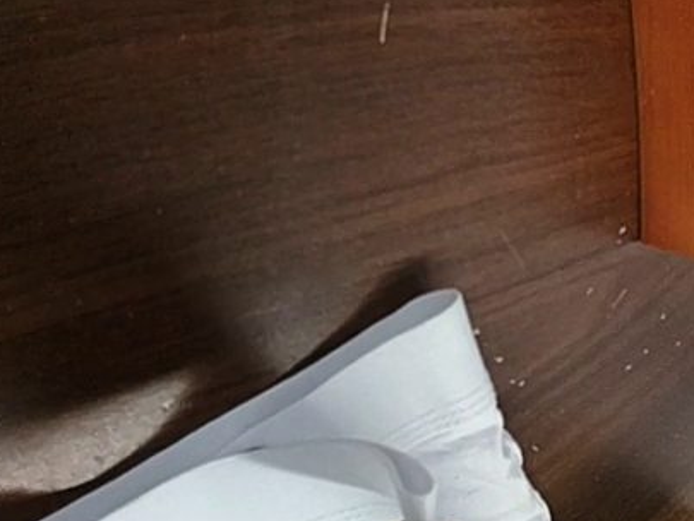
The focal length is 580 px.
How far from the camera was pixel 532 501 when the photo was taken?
173 mm

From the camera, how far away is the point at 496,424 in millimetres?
155

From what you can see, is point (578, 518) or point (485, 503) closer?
point (485, 503)

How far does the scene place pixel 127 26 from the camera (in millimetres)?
95

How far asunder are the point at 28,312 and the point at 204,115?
50 mm

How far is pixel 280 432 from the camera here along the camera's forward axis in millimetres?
124

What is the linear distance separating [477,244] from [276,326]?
0.058m

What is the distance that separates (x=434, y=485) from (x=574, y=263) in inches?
3.18

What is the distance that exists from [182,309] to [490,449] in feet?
0.314

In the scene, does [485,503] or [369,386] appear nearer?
[369,386]

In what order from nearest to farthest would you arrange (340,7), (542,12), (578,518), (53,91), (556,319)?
(53,91)
(340,7)
(542,12)
(556,319)
(578,518)

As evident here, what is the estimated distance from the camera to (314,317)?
129 millimetres

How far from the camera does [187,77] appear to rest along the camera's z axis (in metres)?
0.103

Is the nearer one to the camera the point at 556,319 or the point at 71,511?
the point at 71,511

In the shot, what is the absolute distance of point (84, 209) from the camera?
9.9 cm

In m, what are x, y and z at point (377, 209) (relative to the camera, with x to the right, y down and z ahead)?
(0.007, -0.011, 0.131)

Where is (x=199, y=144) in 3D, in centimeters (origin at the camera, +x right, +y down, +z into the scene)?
(-2.9, -2.2, 10.7)

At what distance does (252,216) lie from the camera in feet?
0.381

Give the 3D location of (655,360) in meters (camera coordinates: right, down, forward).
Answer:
(0.129, 0.043, 0.216)

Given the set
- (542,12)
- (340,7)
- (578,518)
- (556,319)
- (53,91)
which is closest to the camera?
(53,91)

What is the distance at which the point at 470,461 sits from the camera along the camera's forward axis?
0.152 metres

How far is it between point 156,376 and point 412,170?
0.073 meters

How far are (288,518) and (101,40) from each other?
11.0cm
